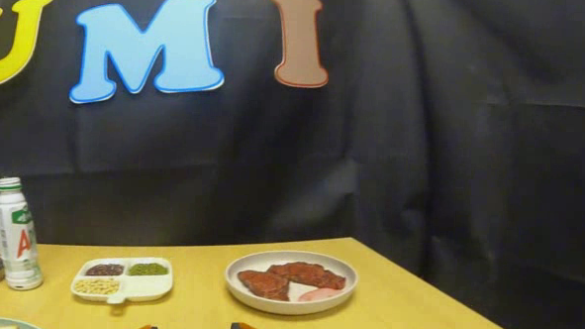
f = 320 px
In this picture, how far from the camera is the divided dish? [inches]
16.2 inches
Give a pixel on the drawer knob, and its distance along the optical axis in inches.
not in the image
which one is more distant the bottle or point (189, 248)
point (189, 248)
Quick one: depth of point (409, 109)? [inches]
30.3 inches
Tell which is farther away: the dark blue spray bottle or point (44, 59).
can't see any dark blue spray bottle
